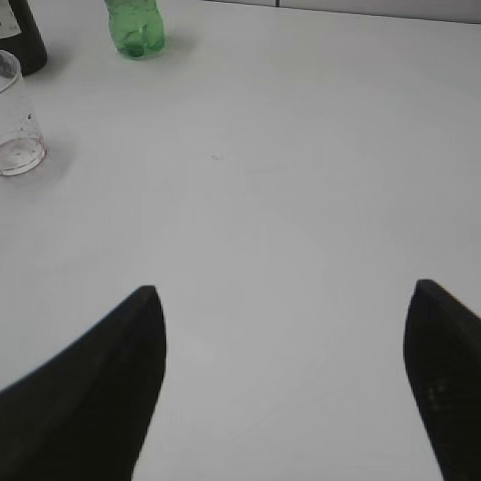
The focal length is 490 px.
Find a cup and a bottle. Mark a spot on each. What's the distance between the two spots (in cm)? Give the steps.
Cup: at (7, 140), depth ≈ 41.0 cm
Bottle: at (3, 24), depth ≈ 48.9 cm
Difference across the image ≈ 13.7 cm
Depth difference = 48.9 − 41.0 = 7.9 cm
Straight-line distance = √(difference across the image² + depth difference²) = √(13.7² + 7.9²) = 15.8 cm
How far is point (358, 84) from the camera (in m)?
0.544
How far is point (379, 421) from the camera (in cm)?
31.4
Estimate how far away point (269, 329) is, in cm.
35.3
